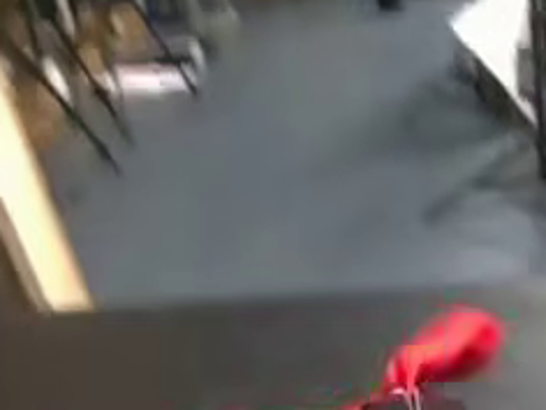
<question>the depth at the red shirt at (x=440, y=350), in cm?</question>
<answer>33 centimetres</answer>
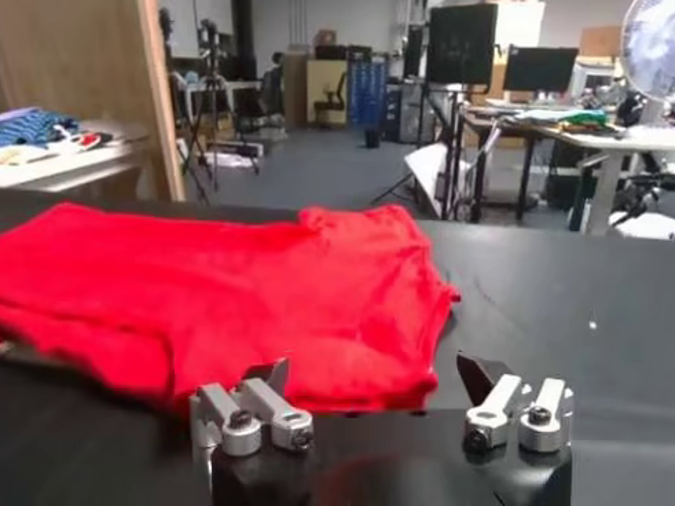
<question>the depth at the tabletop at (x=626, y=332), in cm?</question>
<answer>36 centimetres</answer>
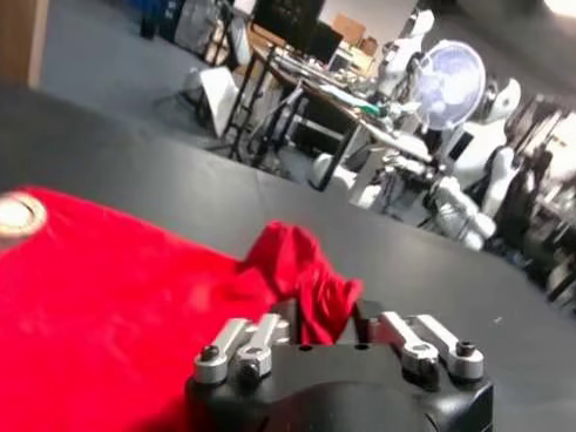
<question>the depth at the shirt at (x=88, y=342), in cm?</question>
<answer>24 centimetres</answer>
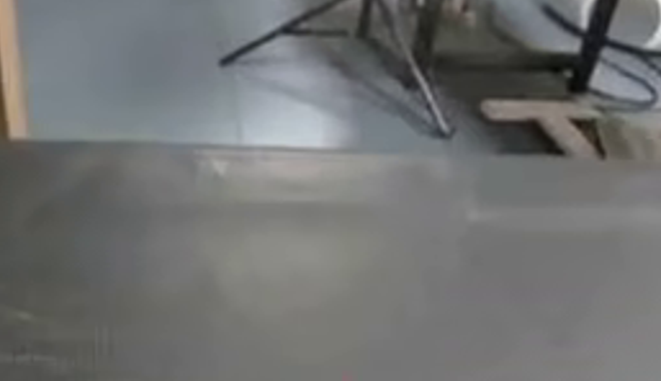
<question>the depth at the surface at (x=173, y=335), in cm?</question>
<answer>28 centimetres</answer>
